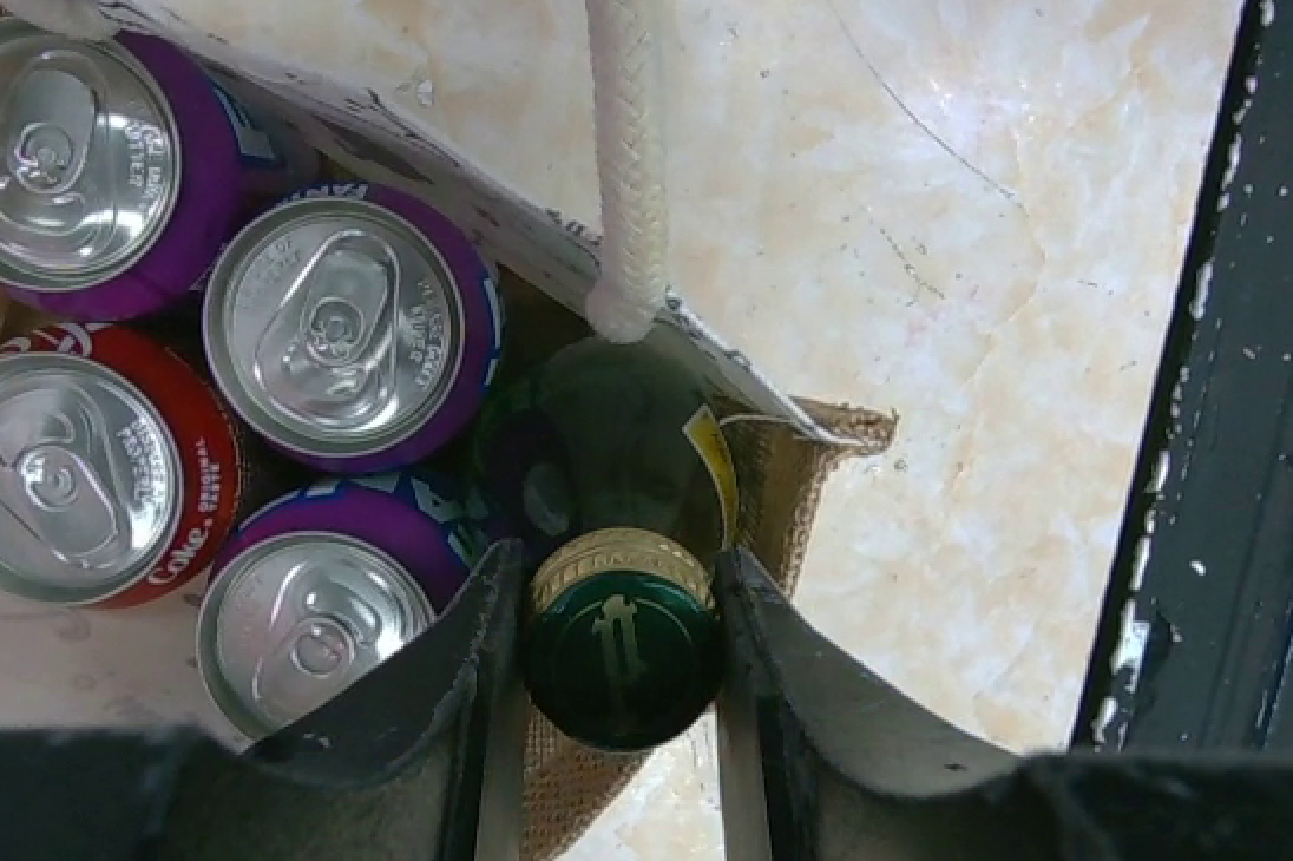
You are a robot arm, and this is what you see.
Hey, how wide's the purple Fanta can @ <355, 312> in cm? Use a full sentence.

The true width of the purple Fanta can @ <355, 312> is 5.9 centimetres.

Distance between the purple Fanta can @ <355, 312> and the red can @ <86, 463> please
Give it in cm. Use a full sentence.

From the purple Fanta can @ <355, 312> to the red can @ <86, 463> it is 6.5 centimetres.

